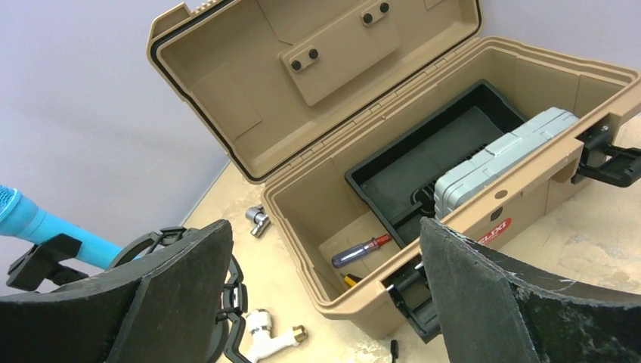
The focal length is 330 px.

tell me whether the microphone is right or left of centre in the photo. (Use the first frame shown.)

Left.

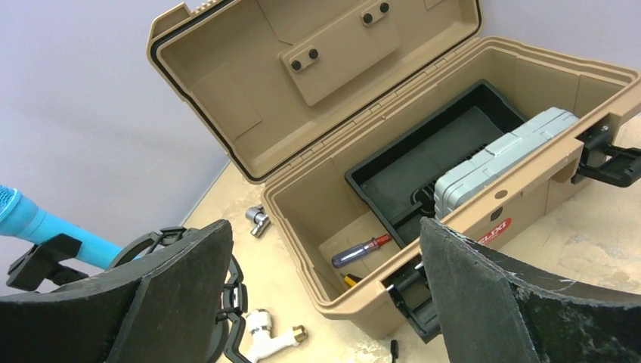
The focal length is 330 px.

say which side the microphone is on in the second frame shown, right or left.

Left.

